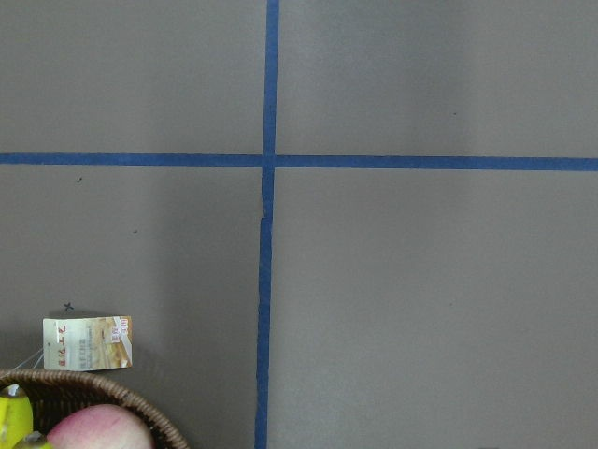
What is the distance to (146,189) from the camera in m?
0.36

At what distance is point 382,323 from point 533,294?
0.12 m

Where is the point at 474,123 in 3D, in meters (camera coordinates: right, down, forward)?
(0.137, -0.079, 0.339)

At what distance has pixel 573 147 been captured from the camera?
1.094 feet

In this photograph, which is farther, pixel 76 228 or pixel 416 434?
pixel 76 228

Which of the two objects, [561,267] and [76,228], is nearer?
[561,267]

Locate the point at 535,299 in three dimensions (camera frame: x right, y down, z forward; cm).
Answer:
(18.3, 5.9, 33.5)

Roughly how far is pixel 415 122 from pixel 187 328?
0.25 m

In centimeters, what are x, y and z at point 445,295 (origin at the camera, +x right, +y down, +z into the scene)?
(11.4, 5.7, 34.0)

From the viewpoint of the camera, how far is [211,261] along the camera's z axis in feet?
1.16

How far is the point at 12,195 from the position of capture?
1.208 ft

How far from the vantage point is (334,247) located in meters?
0.35

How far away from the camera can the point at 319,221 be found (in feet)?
1.14

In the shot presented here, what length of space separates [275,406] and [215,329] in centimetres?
7.8

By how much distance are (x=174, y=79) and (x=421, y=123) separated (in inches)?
8.09

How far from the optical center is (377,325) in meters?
0.34

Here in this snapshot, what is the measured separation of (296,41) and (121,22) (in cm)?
15.0

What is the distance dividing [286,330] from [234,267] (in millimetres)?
67

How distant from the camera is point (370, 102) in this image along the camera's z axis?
13.61 inches

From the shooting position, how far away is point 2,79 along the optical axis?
1.214 feet
